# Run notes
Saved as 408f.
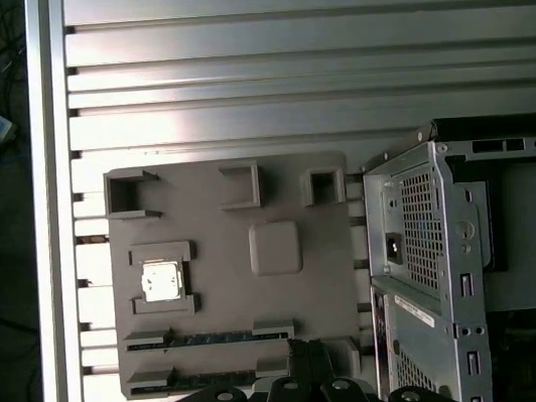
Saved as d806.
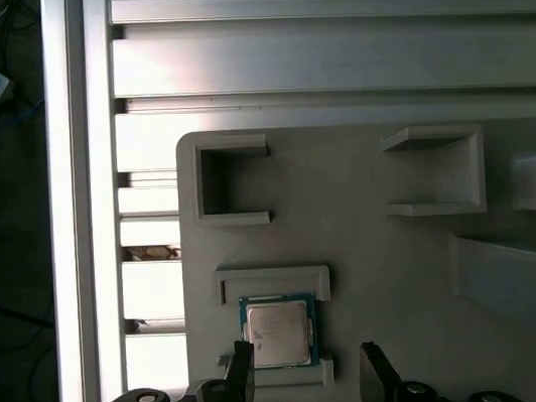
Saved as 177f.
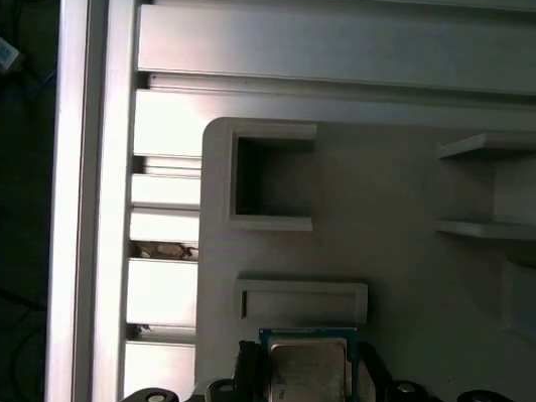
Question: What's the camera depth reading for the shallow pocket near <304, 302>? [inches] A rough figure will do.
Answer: 7 inches

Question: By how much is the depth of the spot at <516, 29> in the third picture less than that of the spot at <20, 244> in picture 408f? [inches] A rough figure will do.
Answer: 40 inches

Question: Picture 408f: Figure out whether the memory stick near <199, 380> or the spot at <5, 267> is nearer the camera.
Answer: the memory stick near <199, 380>

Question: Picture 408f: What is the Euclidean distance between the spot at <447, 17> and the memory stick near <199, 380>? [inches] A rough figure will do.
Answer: 16 inches

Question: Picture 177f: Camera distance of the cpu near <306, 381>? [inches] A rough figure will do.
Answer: 6 inches

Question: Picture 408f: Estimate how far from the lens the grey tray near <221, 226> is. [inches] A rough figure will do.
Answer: 14 inches

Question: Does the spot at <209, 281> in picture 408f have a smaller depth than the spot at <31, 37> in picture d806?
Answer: yes

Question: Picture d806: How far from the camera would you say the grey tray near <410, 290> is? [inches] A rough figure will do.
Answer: 8 inches

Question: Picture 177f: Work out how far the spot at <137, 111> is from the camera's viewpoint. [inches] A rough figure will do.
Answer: 7 inches

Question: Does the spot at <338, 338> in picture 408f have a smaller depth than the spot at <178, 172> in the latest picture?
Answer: no

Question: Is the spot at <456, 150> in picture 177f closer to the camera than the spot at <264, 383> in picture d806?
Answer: yes

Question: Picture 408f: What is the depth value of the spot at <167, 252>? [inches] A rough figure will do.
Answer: 14 inches

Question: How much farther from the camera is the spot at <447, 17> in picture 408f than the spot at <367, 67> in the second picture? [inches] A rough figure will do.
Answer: 6 inches

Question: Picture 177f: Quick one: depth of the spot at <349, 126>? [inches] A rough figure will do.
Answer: 7 inches

